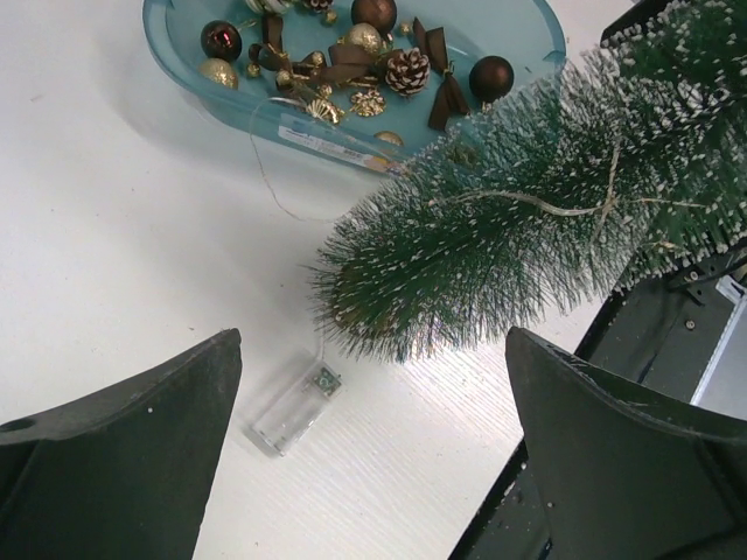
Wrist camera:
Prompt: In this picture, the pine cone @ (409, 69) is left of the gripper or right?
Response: right

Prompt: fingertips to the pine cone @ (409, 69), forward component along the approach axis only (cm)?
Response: 37.2 cm

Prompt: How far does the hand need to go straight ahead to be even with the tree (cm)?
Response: 6.9 cm

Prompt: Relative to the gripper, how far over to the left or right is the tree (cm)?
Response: right: 9.3 cm

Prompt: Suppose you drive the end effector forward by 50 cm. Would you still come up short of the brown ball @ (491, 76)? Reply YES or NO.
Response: NO

